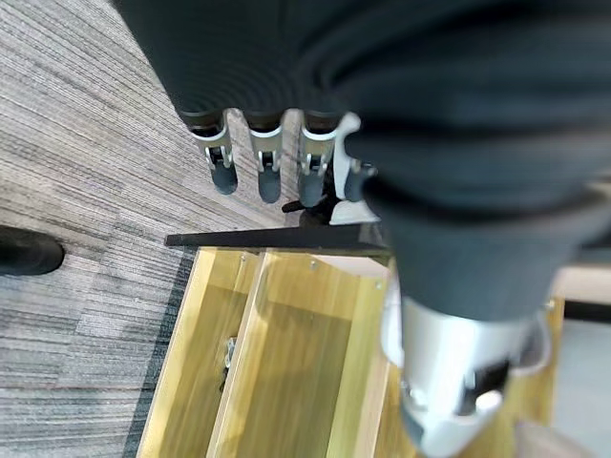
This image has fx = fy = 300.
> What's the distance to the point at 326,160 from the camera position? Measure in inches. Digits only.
5.7
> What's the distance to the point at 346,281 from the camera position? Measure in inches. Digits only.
17.8
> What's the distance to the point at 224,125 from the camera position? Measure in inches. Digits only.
4.9
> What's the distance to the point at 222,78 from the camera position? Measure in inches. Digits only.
2.8
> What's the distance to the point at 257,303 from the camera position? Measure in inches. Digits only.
14.2
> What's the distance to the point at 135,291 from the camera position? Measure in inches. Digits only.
20.5
